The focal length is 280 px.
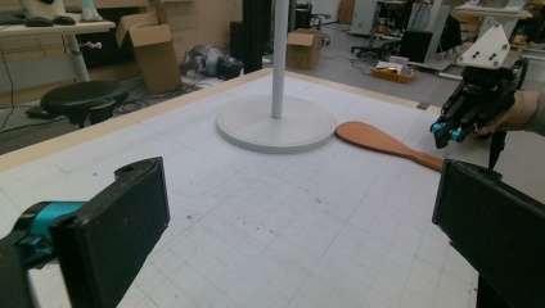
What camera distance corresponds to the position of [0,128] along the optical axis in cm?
163.3

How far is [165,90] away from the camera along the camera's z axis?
7.423 feet

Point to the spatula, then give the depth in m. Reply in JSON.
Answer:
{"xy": [378, 140], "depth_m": 0.446}

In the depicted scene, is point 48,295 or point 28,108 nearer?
point 48,295

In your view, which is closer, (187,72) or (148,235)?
(148,235)

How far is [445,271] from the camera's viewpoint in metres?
0.253

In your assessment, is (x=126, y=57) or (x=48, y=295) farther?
(x=126, y=57)

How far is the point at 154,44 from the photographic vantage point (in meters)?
2.044

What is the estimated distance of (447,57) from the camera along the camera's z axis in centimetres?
347.9

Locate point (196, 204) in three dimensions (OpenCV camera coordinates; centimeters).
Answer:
(-8.6, 5.7, 31.4)

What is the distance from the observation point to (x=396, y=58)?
9.721 ft

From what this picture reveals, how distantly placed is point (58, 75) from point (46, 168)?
1807 mm

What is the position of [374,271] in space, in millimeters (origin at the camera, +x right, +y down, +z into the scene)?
(92, 106, 250)

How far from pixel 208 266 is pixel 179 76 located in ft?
7.430

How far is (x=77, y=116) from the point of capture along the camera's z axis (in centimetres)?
104.7

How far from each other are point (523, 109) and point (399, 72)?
8.478ft

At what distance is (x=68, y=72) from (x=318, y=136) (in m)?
1.942

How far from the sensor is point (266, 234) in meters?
0.281
